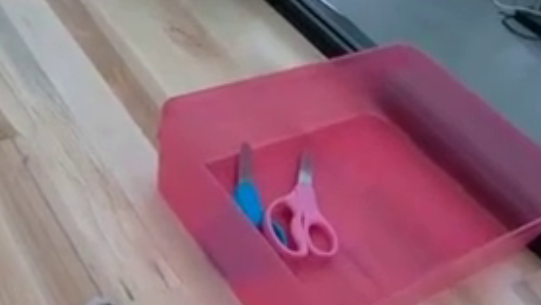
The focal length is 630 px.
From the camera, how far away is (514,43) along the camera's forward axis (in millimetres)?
2936

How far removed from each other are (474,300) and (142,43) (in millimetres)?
352

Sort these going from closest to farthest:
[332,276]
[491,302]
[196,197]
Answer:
[196,197]
[332,276]
[491,302]

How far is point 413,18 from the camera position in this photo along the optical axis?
2.866 m

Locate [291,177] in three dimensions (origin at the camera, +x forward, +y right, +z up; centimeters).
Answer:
(51.1, 1.5, -2.0)

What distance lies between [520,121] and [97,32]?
2178mm

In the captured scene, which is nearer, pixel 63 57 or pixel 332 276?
pixel 332 276

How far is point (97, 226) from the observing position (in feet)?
1.362

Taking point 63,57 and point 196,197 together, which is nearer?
point 196,197

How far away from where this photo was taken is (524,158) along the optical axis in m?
0.523

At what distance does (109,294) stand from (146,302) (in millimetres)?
24

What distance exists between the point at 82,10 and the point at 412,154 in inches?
12.90

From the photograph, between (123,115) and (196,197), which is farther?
(123,115)

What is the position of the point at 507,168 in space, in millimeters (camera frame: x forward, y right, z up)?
(534, 178, -14)

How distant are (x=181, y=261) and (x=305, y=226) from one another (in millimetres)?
94

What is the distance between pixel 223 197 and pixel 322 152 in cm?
17.6

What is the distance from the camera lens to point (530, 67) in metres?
2.831

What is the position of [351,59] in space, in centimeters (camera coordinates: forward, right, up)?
(53.1, 6.0, 7.1)

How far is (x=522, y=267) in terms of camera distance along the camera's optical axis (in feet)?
1.695

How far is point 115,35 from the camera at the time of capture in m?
0.584

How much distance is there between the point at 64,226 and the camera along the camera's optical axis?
1.331 feet

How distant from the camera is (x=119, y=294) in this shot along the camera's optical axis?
381 mm

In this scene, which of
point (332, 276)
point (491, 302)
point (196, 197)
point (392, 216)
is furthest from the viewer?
point (392, 216)
